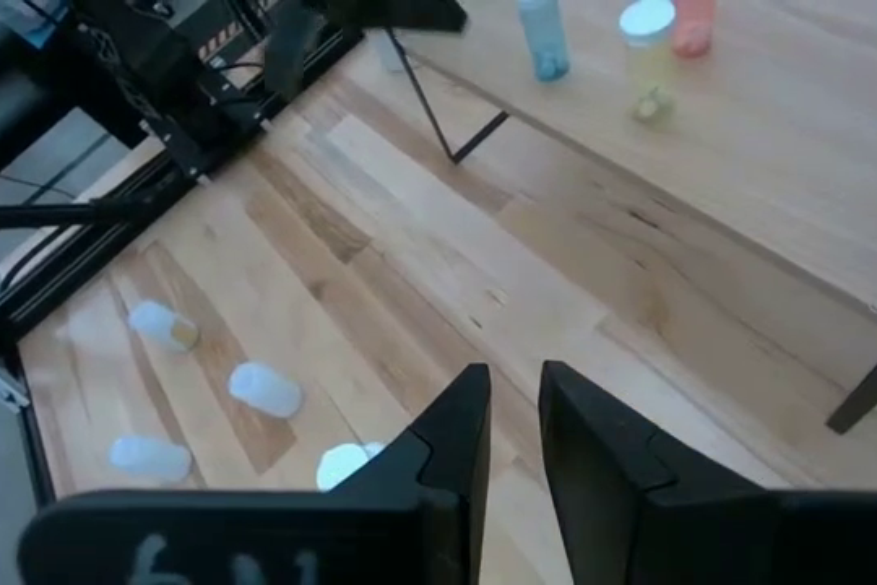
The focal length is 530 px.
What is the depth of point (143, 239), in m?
0.678
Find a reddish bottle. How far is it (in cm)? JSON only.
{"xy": [699, 38], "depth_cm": 31.3}
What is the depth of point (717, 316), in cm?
39.2
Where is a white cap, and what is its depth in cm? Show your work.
Pixel: (652, 26)
Endpoints: (619, 22), (673, 22)
Span in the image = 673 - 619 = 54 px
True span ≈ 2.6 cm
Depth = focal length · true span / span in the image = 530 · 2.6 / 54 = 25.5 cm
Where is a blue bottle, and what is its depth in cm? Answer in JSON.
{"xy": [551, 43], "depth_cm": 33.1}
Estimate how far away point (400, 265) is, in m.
0.513
